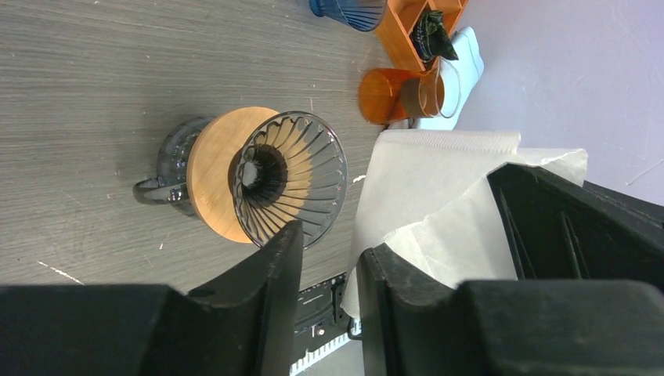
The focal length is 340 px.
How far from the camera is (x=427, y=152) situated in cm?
14.9

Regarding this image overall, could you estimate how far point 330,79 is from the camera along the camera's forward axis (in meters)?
0.480

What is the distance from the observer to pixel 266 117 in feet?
0.967

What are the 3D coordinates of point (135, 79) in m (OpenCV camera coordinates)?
(-0.184, -0.104, 0.315)

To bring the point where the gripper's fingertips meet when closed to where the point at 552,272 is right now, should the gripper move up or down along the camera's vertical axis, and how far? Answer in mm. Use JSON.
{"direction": "down", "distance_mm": 20}

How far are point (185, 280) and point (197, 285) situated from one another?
0.054 feet

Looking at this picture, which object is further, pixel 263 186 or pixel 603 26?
pixel 603 26

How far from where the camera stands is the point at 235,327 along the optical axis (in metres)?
0.050

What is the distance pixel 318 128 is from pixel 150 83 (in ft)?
0.589

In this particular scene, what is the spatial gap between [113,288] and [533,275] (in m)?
0.177

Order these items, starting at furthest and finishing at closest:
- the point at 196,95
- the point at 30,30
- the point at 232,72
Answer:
the point at 232,72 > the point at 196,95 > the point at 30,30

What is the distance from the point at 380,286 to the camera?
78 mm

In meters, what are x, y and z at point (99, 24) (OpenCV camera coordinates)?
(-0.202, -0.144, 0.290)

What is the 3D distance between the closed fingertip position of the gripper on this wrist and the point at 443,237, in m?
0.054

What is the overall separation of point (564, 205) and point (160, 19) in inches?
14.25

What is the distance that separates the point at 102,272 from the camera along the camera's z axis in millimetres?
316

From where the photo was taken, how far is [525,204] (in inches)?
5.89

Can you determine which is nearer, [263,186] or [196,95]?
[263,186]

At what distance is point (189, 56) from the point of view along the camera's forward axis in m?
0.345

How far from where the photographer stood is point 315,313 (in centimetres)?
51.7

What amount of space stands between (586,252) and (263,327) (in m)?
0.145

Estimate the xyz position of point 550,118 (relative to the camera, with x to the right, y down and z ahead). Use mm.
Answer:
(416, -136, 637)

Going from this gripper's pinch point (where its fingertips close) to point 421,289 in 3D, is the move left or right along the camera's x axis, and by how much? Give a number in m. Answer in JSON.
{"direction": "right", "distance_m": 0.023}

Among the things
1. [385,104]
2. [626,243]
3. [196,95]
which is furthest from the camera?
[385,104]

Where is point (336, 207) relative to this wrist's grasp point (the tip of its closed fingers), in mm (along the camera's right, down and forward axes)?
(6, -3, 143)

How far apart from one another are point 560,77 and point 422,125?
0.302 metres

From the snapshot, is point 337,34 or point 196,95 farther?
point 337,34
